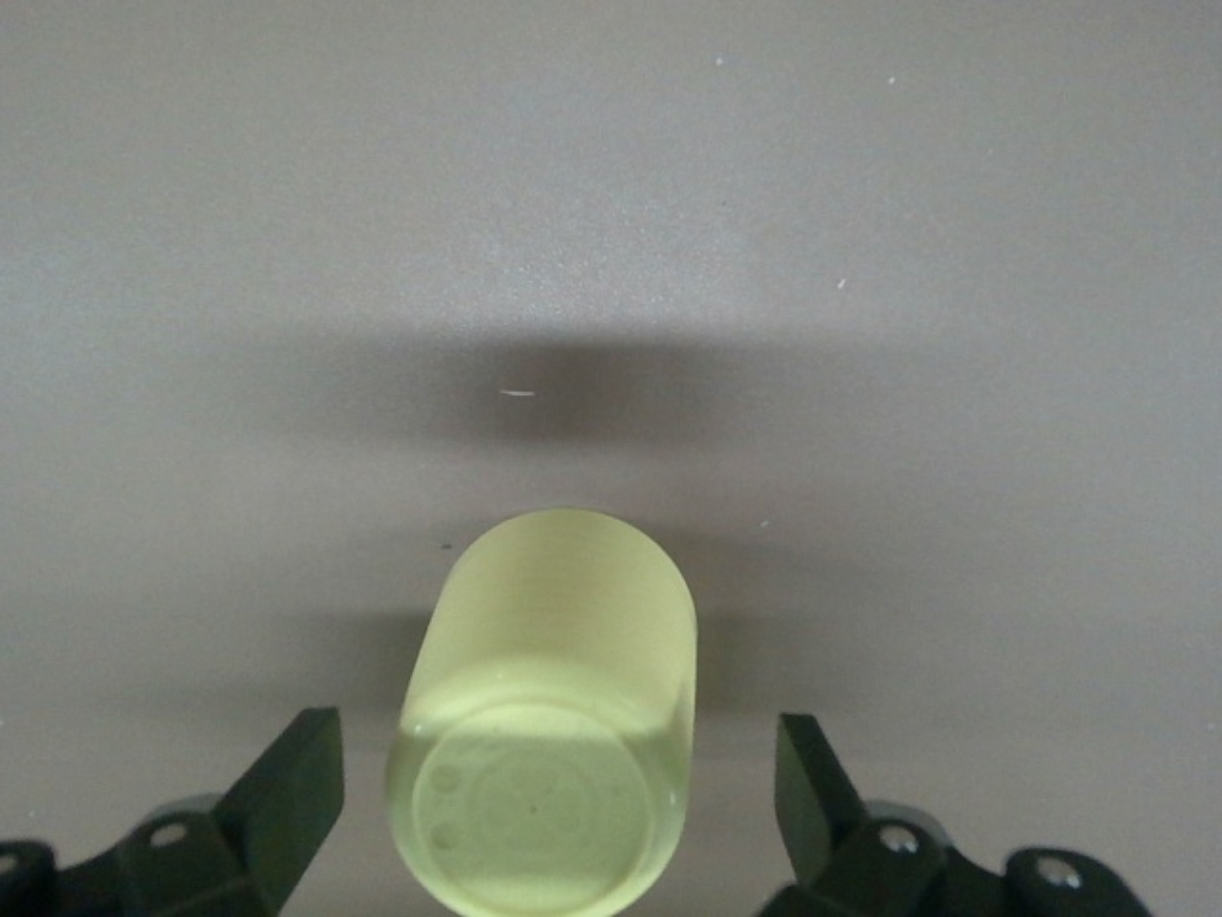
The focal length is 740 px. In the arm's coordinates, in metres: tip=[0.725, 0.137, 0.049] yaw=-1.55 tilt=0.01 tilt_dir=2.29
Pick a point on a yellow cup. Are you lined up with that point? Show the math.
Yellow cup: pixel (548, 747)
Spot straight below the gripper: (567, 730)
Gap right in the picture ~ -0.001 m
Gap up in the picture ~ 0.013 m (as if seen from straight overhead; perspective puts the point's pixel below the landing spot)
Picture right, in the arm's axes = (cos(yaw), sin(yaw)) = (cos(-1.55), sin(-1.55)) = (0.021, -1.000)
Picture up, in the arm's axes = (-sin(yaw), cos(yaw)) = (1.000, 0.021)
Move = gap right * picture right + gap up * picture up = -0.001 * (0.021, -1.000) + 0.013 * (1.000, 0.021) = (0.013, 0.001) m
Goal = tip + move = (0.725, 0.137) + (0.013, 0.001) = (0.738, 0.138) m
Distance to move = sqrt(0.013**2 + 0.001**2) = 0.013 m
Lined up (within 0.02 m)? 0.013 < 0.02, so yes
